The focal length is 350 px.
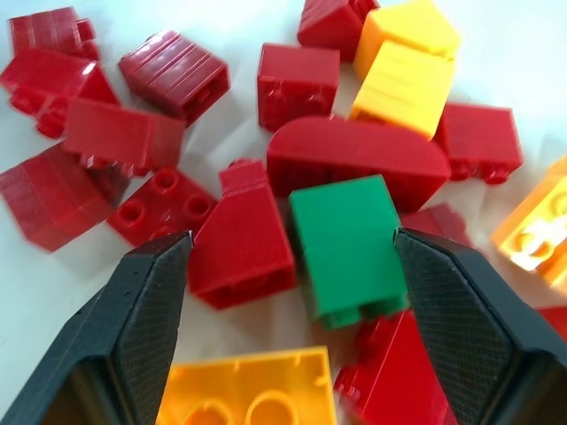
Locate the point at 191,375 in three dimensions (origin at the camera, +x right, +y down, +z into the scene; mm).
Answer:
(-23, 44, 93)

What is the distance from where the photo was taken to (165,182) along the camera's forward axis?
0.389ft

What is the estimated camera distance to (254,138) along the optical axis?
150 millimetres

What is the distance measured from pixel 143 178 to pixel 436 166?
0.340 ft

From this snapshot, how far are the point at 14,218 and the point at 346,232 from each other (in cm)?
10.5

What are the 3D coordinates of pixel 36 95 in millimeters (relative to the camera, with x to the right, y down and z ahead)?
(-84, -41, 120)

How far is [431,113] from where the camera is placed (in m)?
0.125

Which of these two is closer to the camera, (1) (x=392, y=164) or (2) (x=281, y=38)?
(1) (x=392, y=164)

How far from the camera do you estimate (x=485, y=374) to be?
0.062 metres

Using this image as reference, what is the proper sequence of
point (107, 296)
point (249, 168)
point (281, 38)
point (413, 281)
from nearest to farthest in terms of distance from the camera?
point (107, 296), point (413, 281), point (249, 168), point (281, 38)

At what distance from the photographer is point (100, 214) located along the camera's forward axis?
12.3 centimetres

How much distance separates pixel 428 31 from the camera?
14.0 cm

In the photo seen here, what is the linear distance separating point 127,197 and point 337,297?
85mm

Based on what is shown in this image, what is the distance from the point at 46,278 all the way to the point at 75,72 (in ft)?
0.242

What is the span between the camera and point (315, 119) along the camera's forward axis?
120 millimetres

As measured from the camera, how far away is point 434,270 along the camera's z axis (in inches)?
3.07

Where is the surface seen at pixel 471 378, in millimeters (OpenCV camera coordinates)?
(37, 32, 66)

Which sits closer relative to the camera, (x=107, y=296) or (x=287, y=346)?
(x=107, y=296)

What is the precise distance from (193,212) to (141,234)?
18 millimetres

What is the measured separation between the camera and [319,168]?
116 mm

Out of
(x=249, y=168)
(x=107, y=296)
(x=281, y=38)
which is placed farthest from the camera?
(x=281, y=38)

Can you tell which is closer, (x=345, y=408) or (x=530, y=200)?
(x=345, y=408)

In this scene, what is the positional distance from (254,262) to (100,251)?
0.065 meters
